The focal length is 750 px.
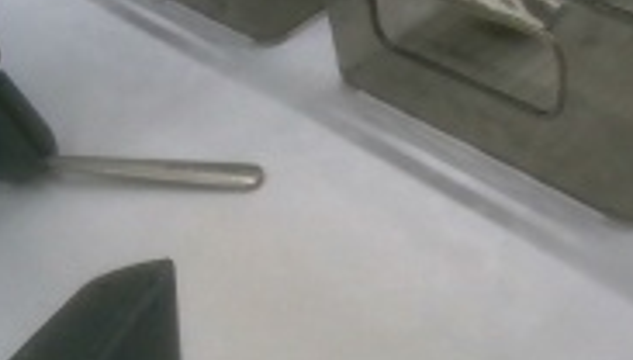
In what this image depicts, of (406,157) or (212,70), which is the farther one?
(212,70)

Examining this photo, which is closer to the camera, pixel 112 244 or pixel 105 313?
pixel 105 313

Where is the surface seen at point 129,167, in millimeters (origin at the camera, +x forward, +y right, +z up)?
(308, -74, 4)

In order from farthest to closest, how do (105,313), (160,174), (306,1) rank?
(306,1) > (160,174) > (105,313)

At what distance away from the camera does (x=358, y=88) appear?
323mm

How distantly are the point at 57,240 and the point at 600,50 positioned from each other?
7.96 inches

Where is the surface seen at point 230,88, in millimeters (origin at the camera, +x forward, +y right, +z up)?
(344, -38, 40)

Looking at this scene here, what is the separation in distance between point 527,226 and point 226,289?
0.341ft

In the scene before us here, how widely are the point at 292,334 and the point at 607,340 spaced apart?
9.5 cm

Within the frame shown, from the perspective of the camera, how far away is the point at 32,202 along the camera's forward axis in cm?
30.7

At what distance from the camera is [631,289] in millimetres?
225

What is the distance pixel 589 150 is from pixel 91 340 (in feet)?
0.637

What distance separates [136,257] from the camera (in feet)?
0.897

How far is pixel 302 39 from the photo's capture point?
1.195 feet

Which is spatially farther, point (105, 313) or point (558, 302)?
point (558, 302)

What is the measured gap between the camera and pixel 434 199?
26.9 cm

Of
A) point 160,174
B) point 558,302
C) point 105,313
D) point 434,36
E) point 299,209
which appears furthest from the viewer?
point 434,36

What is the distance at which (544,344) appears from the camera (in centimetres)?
21.6

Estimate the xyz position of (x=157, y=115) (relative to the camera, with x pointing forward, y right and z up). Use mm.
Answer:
(338, -69, 27)

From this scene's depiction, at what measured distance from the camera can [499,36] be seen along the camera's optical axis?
0.335m

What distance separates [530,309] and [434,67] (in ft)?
0.318

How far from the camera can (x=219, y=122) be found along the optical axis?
12.83 inches

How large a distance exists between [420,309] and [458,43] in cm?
14.8
